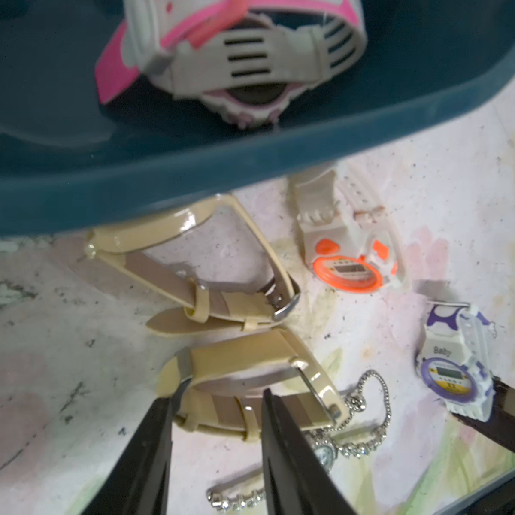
1. If the goal is to get the pink-and-white plastic-strap watch farther from the photo's vertical midline, should I tap its left or right side? Return JSON.
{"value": "right"}
2. Is the pink-and-white plastic-strap watch neither right of the centre nor in the exact middle of the photo? Return JSON.
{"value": "yes"}
